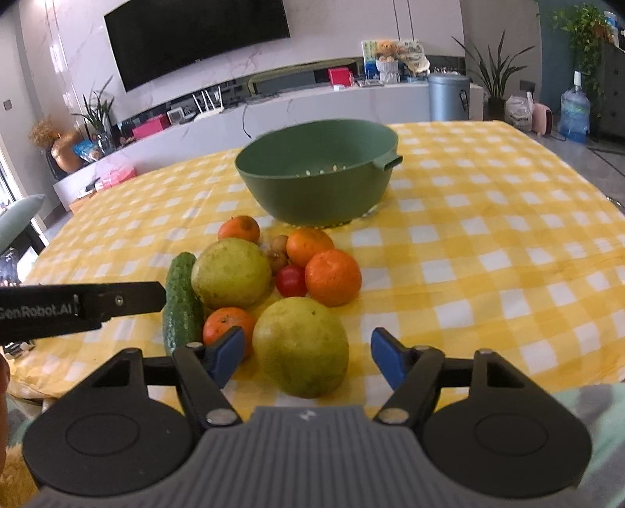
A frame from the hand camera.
- Length of the straight line joining point (x=505, y=376) and point (x=316, y=402)? (in cm) Just the number.
= 14.4
- Is an empty green colander bowl in the frame?
= Yes.
- Give the pixel coordinates of a cherry tomato.
= (x=291, y=280)
- depth check: point (x=142, y=65) beyond point (x=356, y=351)?
= Yes.
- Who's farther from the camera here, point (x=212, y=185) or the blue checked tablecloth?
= No blue checked tablecloth visible.
